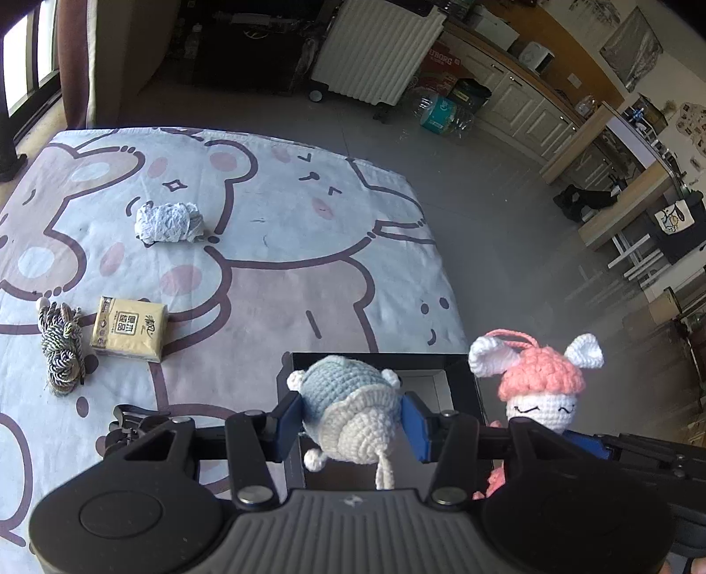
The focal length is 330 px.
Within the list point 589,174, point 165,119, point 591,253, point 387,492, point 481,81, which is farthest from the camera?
point 589,174

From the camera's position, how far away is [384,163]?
954 millimetres

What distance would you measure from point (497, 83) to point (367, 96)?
989 millimetres

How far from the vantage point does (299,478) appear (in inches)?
9.26

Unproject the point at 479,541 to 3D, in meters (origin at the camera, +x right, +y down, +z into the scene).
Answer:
(0.023, 0.039, 0.046)

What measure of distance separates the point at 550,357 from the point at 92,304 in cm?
40.8

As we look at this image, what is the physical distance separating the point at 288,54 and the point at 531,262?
43.66 inches

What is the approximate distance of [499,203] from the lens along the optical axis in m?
1.18

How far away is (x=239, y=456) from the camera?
0.07 m

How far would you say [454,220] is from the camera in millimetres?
944

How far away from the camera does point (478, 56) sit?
1220 millimetres

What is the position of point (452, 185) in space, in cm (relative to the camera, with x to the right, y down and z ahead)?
(35.9, -48.8, 106.9)

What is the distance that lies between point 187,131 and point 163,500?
0.57 m

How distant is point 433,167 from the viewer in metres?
1.08

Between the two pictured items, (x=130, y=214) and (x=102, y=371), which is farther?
(x=130, y=214)

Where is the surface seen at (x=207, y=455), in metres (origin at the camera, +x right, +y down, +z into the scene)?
(-0.045, 0.042, 0.089)

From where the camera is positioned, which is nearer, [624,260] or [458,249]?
[458,249]

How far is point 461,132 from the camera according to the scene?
1244 millimetres

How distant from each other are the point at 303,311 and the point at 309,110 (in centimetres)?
93.2

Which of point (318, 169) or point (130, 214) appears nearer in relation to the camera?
point (130, 214)

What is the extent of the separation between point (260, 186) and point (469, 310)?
21.94 inches

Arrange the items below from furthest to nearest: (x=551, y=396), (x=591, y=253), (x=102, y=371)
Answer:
(x=591, y=253) → (x=102, y=371) → (x=551, y=396)

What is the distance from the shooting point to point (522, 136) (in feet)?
5.62
